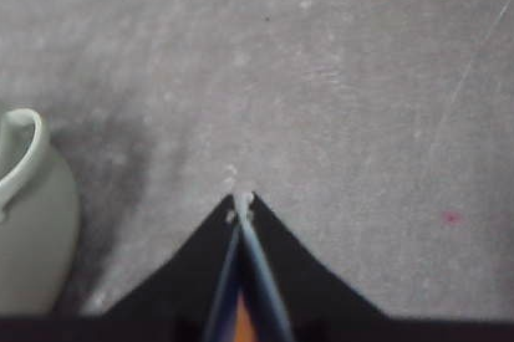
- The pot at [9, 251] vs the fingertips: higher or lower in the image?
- Lower.
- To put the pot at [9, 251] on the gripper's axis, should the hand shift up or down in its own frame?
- Down.
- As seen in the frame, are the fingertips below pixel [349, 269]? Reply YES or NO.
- NO.
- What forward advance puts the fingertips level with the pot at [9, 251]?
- Approx. 0.167 m.
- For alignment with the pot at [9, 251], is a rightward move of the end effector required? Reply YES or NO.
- NO
